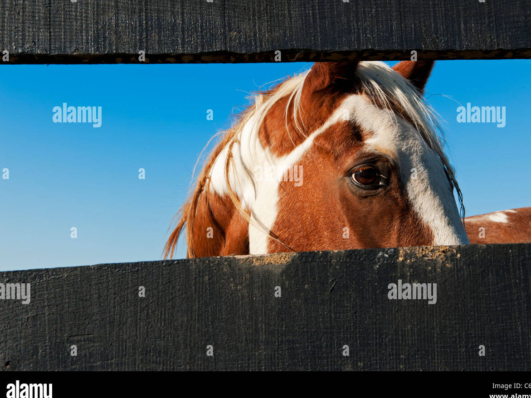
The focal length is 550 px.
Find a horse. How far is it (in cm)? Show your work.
Pixel: (328, 168)
Endpoints: (172, 220), (441, 138)
Size in the image = sqrt((441 - 172)^2 + (220 - 138)^2) = 281 px
True size ≈ 44.0 cm
Depth = focal length * true size / size in the image = 550 * 44.0 / 281 = 86.1 cm
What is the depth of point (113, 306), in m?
0.42
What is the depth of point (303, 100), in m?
0.90
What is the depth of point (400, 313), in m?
0.42
